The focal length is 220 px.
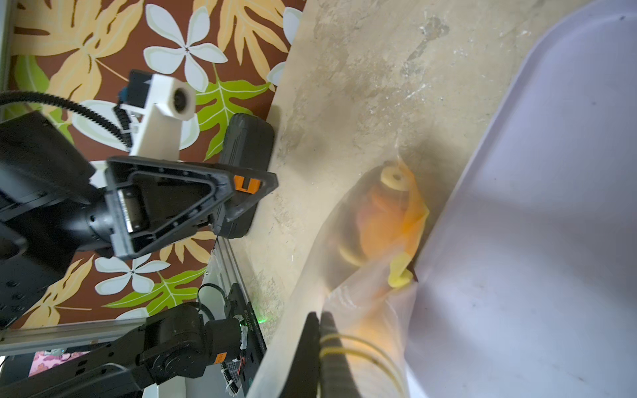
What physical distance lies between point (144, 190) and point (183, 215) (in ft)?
0.098

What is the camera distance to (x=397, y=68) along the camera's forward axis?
256 mm

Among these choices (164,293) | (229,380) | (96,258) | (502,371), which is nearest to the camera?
(502,371)

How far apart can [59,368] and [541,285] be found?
1.657ft

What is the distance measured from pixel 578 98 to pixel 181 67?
579 mm

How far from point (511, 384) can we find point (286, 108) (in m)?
0.462

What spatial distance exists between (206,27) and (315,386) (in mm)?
588

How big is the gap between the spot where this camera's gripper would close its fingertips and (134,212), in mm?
143

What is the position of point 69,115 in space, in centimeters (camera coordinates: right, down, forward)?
(-44.4, -13.8, 40.0)

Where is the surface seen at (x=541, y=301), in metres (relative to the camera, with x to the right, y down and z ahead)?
(0.137, 0.059, 0.136)

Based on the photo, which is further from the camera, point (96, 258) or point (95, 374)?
point (96, 258)

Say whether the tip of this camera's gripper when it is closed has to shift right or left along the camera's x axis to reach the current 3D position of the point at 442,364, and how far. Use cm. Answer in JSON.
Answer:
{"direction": "right", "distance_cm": 9.5}

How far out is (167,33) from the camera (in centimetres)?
42.9

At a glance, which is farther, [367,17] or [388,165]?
[367,17]

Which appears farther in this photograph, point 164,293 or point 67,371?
point 164,293

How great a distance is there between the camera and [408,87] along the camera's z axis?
0.788ft

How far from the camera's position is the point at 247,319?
0.413 metres

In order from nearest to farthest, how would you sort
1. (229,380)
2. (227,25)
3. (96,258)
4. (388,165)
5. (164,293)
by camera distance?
(388,165), (229,380), (227,25), (96,258), (164,293)

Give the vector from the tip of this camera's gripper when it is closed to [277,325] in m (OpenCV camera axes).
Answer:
(-0.063, 0.135, 0.255)

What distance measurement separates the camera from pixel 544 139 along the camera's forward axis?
0.148 m

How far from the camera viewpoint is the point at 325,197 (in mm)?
313

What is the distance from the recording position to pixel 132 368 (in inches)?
11.21

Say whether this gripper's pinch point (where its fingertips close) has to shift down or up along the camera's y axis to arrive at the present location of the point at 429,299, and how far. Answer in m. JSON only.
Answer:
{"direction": "down", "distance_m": 0.027}

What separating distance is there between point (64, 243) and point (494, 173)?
376mm

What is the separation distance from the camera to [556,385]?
12.6 centimetres

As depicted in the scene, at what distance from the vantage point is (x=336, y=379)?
6.1 cm

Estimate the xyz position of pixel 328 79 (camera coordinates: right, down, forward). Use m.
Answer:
(0.018, -0.178, 0.358)
